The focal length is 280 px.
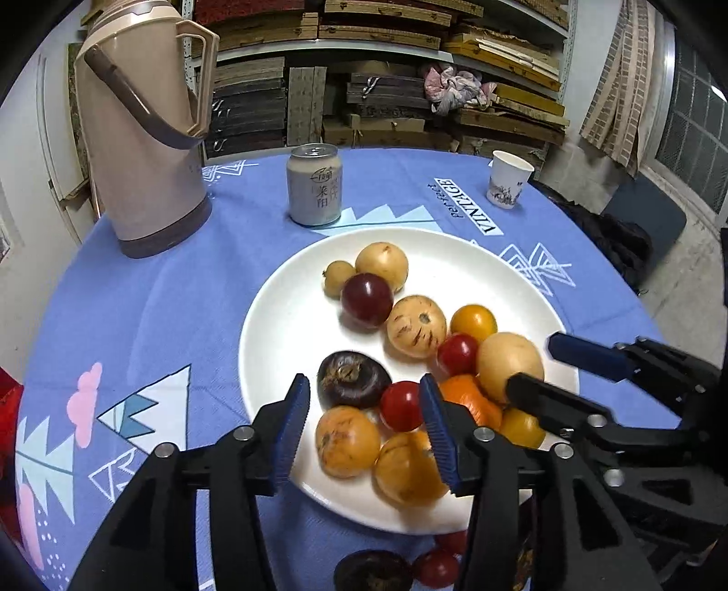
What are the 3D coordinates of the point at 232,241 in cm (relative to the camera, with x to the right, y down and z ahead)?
(-15.8, -8.1, 29.8)

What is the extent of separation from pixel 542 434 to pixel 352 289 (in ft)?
0.546

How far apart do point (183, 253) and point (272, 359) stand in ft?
0.700

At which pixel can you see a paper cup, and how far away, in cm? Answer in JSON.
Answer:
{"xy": [508, 184], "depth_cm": 37.4}

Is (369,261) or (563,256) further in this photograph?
(563,256)

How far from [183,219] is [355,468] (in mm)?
343

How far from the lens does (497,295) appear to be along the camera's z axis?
0.250m

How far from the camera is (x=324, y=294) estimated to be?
23.7 centimetres

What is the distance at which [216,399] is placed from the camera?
0.180 metres

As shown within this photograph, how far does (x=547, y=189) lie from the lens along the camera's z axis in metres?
1.300

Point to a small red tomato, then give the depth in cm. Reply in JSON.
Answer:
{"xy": [401, 406], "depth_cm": 14.8}

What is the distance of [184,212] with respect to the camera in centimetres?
28.7

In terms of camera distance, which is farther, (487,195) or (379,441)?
(487,195)

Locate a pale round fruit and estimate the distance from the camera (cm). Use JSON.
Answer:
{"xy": [510, 366], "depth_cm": 13.6}

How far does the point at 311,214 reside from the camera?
0.309 meters

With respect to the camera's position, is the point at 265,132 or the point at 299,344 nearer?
the point at 299,344

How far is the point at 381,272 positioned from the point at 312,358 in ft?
0.287

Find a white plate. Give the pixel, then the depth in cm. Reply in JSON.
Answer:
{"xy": [282, 318], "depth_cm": 20.7}

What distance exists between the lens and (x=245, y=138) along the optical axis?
1019mm

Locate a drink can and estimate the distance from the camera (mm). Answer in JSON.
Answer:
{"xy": [315, 187], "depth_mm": 282}

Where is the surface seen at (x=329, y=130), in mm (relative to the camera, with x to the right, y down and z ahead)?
(-163, -819, 1084)

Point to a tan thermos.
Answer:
(141, 137)

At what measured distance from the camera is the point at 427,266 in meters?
0.271
